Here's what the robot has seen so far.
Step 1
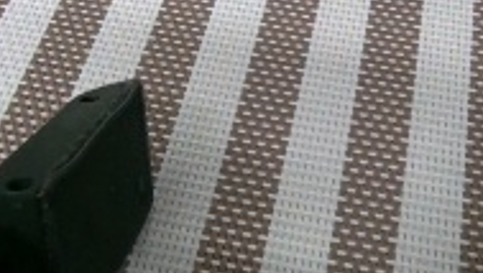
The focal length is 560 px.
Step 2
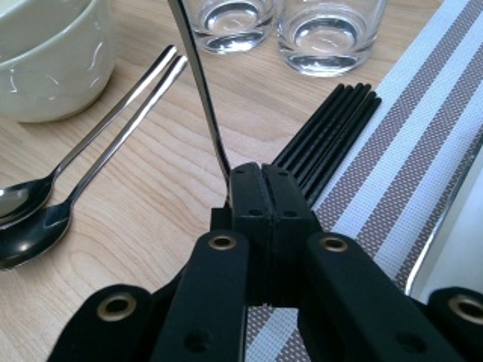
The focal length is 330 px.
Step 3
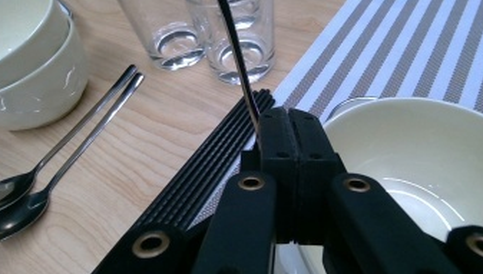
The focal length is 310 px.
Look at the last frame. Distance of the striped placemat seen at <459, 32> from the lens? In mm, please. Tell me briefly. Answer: It's 284 mm away.
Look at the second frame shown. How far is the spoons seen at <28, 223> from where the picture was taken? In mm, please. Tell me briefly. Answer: Around 176 mm.
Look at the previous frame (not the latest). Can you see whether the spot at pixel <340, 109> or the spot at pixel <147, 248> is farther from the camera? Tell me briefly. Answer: The farther one is the spot at pixel <340, 109>.
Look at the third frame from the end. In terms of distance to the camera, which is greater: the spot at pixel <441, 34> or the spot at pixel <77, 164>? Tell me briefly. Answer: It would be the spot at pixel <441, 34>.
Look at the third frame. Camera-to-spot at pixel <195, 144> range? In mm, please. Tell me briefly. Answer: Around 257 mm.
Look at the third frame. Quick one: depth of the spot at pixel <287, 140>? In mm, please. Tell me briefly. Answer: 91 mm, roughly.
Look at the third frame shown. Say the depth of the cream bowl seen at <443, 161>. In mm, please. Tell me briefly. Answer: 171 mm, roughly.
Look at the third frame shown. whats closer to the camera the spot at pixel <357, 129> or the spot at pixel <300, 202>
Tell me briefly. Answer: The spot at pixel <300, 202>.
